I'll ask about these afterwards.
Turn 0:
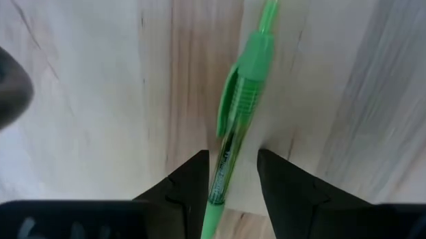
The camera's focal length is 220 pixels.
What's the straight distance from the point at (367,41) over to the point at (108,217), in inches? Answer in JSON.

{"value_in": 3.7}

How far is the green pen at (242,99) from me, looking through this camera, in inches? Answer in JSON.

{"value_in": 3.6}

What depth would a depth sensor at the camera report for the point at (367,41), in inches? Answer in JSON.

{"value_in": 3.0}

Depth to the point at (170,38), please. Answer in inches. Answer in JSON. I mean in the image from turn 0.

{"value_in": 3.6}

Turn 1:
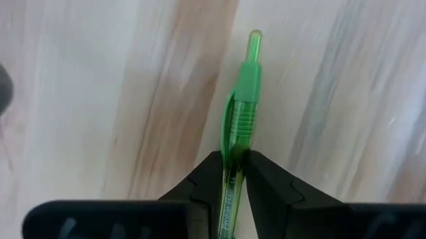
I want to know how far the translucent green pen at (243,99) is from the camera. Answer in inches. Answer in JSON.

{"value_in": 3.6}

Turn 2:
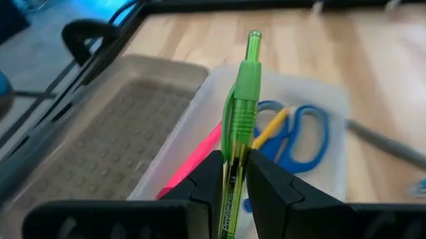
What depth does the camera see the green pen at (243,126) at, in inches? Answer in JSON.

{"value_in": 3.7}

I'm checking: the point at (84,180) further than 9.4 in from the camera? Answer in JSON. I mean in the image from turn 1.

{"value": false}

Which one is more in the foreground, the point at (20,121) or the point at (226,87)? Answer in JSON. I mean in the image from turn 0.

{"value": "point at (226,87)"}

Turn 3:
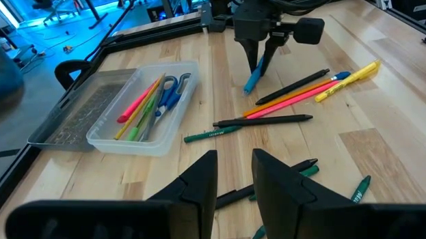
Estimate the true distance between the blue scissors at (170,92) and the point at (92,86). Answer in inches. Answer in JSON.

{"value_in": 8.7}

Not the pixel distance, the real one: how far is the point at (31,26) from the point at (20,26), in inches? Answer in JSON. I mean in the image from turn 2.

{"value_in": 3.5}

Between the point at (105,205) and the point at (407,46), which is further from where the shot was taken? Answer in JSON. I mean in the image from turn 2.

{"value": "point at (407,46)"}

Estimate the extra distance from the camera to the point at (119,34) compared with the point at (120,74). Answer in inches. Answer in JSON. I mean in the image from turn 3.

{"value_in": 7.8}

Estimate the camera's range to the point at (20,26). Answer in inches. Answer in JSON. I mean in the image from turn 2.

{"value_in": 97.6}

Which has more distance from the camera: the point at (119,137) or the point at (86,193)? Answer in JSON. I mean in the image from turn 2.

{"value": "point at (119,137)"}

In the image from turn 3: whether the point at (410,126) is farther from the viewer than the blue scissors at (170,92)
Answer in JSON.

{"value": false}

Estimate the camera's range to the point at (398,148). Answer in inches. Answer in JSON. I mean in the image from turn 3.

{"value_in": 10.0}

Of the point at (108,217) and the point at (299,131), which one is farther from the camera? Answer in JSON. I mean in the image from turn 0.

{"value": "point at (299,131)"}

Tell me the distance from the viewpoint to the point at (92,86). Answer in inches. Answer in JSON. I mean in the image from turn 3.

{"value_in": 20.1}

